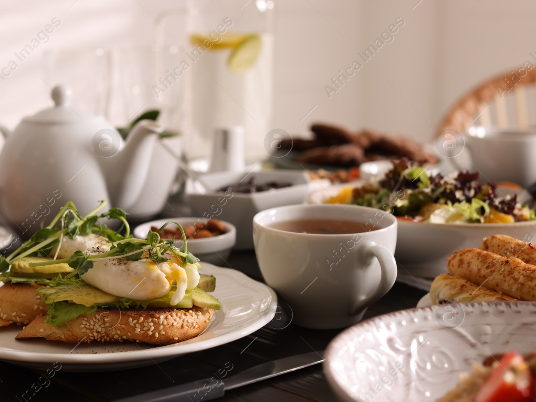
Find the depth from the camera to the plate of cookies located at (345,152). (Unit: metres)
1.128 m.
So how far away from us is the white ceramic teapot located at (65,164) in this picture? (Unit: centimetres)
77.6 cm.
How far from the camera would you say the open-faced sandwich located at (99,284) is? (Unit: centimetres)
55.7 cm.
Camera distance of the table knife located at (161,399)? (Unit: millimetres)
484 mm.
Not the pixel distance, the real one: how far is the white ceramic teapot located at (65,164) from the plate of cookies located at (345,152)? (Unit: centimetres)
45.7 cm.
